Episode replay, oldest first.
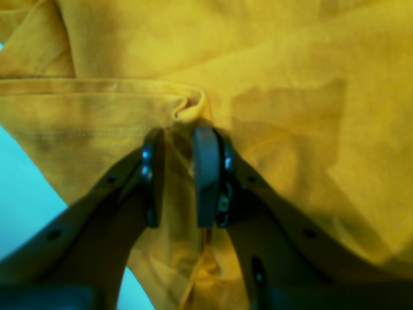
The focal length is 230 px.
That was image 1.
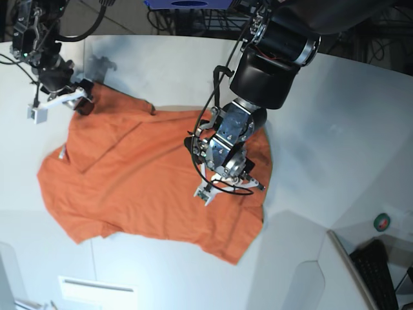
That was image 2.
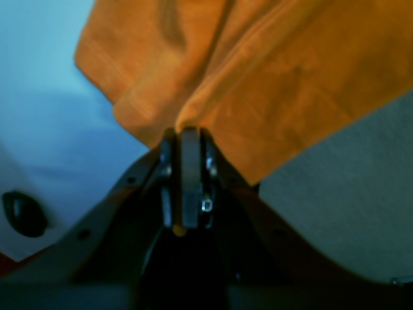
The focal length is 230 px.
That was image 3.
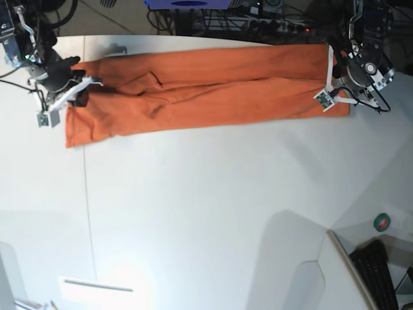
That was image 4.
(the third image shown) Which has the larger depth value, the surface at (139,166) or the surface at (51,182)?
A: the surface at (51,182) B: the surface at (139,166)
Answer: A
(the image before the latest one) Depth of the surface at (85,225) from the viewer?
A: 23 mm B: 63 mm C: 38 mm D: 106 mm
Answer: B
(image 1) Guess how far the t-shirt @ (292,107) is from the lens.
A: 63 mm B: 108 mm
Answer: B
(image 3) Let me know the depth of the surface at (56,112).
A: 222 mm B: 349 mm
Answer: A
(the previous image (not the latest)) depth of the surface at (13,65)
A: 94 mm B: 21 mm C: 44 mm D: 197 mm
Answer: D
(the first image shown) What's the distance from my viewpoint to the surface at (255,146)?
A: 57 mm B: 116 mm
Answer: B
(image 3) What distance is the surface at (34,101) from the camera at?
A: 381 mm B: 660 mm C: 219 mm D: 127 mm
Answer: C
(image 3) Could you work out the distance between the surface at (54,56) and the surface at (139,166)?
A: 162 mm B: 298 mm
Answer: A
